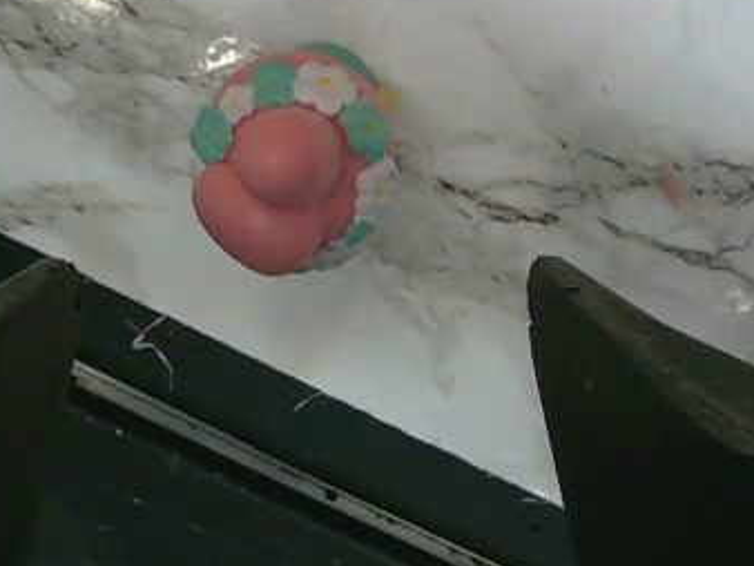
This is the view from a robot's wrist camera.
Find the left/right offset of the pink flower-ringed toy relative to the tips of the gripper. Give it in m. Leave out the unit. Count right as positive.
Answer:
-0.002
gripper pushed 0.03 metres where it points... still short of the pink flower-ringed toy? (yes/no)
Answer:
No
